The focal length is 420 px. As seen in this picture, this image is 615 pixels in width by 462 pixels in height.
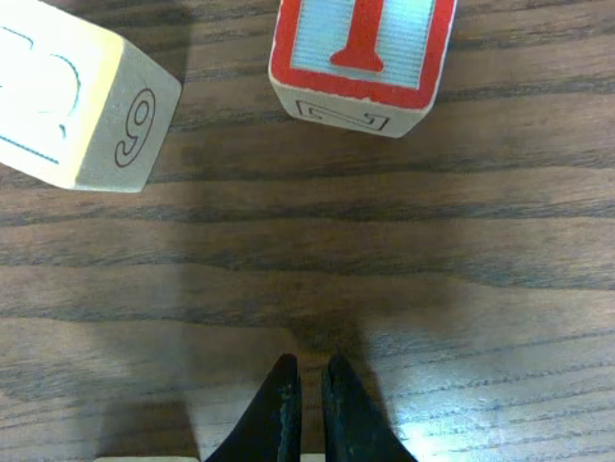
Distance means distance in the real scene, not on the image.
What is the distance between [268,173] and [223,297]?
0.109 ft

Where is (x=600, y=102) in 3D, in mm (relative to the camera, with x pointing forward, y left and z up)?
(98, -70, 31)

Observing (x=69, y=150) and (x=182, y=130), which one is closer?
(x=69, y=150)

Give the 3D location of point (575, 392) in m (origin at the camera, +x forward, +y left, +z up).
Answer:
(0.103, -0.067, -0.040)

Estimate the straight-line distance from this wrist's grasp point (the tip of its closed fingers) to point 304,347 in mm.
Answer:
12

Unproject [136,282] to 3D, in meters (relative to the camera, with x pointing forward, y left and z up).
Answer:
(0.107, 0.044, -0.013)

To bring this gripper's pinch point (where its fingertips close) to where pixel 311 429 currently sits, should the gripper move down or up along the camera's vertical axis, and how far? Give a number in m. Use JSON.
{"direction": "down", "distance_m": 0.017}

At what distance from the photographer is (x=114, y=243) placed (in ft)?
0.350

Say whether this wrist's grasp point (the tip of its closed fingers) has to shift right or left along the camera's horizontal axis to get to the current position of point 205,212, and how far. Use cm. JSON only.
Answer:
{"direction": "left", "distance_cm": 2.5}

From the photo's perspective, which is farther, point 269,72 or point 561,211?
point 561,211

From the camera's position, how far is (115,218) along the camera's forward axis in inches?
4.18

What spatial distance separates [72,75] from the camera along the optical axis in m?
0.074

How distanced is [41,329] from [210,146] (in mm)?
66

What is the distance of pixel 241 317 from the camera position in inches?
4.18

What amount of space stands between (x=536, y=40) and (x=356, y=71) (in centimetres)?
5.6

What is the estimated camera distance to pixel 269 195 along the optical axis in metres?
0.104

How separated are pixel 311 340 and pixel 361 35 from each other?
2.79 inches

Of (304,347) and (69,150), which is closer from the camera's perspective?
(69,150)

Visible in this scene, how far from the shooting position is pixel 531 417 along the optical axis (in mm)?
104

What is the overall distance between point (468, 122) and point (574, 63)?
0.028 meters

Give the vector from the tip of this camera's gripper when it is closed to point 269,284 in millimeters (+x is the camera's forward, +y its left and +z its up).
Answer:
(10, 9, 20)

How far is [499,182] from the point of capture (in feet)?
0.331

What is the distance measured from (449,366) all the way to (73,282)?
9.9cm

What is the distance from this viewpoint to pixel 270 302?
0.347 ft

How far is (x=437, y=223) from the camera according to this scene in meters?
0.102
